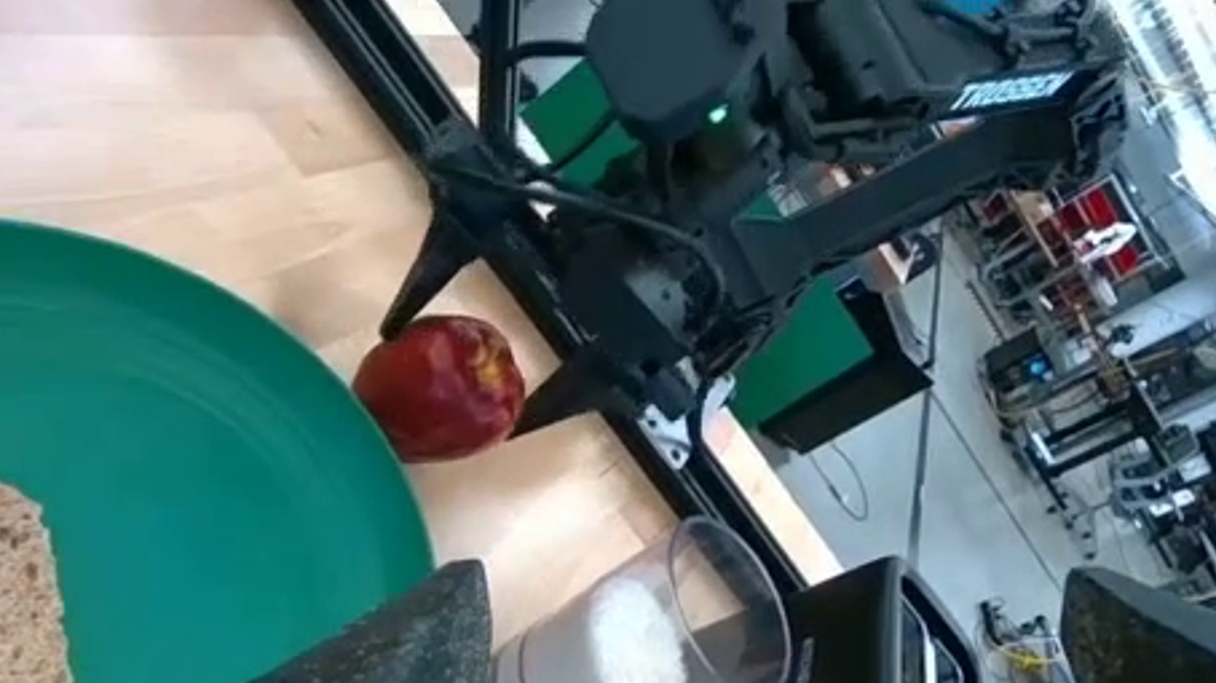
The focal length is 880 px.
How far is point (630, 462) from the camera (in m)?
0.65
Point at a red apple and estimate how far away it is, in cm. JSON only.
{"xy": [435, 384], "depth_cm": 41.0}
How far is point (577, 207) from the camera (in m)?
0.38
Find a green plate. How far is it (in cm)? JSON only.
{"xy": [60, 365], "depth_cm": 32.6}
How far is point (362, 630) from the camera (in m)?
0.09
